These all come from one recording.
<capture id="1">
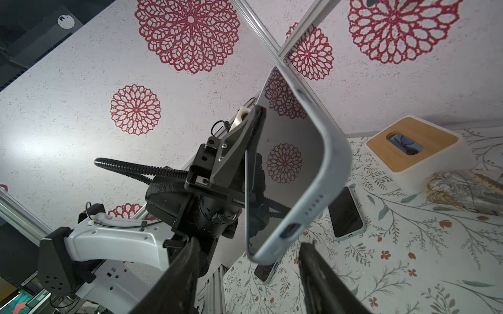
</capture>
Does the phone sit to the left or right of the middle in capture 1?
right
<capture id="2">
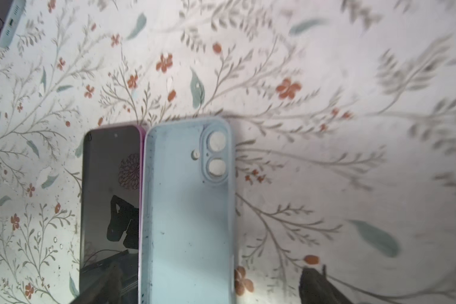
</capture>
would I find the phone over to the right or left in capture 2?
left
